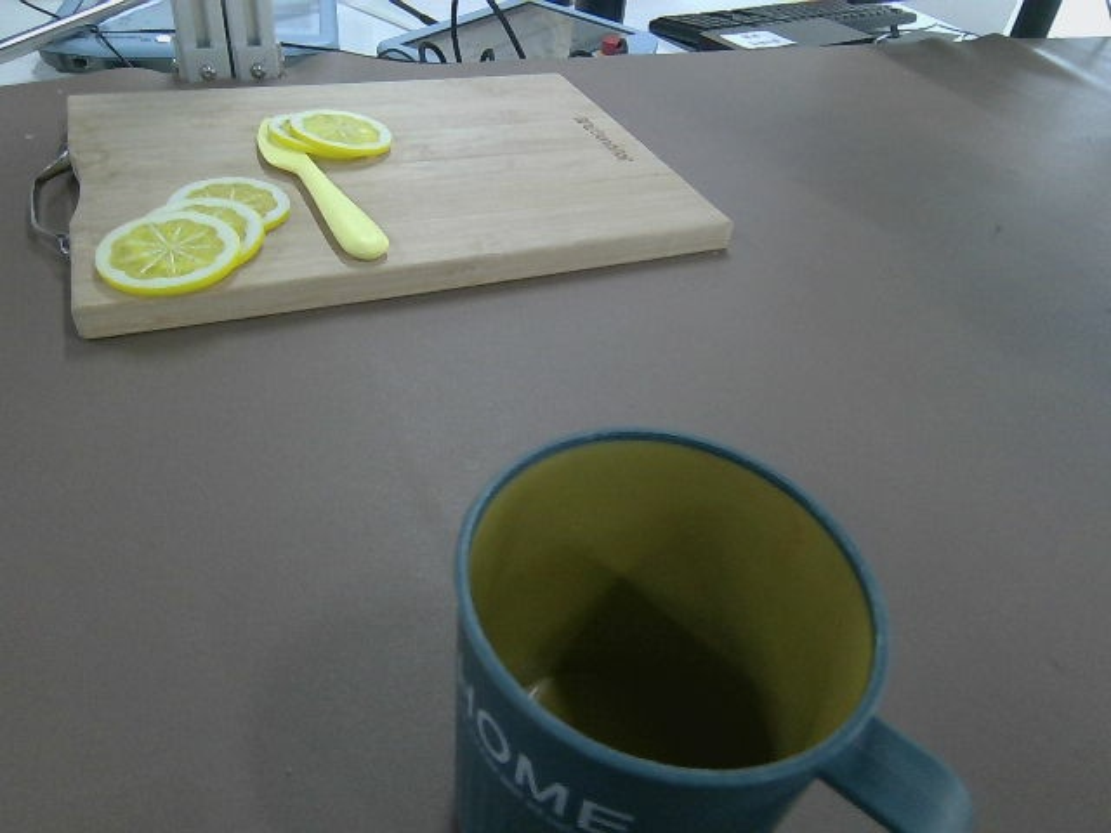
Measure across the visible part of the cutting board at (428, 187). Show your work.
Physical size ~ 32.2 cm
Endpoints: (73, 217), (668, 168)
Size in the image = sqrt((668 - 73)**2 + (217 - 168)**2) = 597 px
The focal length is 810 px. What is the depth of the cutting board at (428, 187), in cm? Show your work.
Depth = focal length * physical size / size in the image = 810 * 32.2 / 597 = 43.7 cm
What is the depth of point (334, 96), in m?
0.53
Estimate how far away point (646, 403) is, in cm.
34.6
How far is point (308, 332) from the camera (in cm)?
35.9
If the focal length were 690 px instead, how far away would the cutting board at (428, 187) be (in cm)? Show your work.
Depth = focal length * physical size / size in the image = 690 * 32.2 / 597 = 37.2 cm
